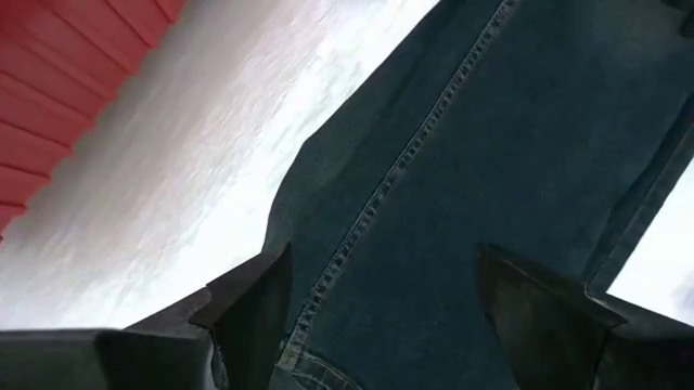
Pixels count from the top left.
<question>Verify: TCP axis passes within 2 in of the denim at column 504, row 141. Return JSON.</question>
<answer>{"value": false}</answer>
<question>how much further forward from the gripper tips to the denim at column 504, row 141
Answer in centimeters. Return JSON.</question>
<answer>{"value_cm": 20.6}</answer>
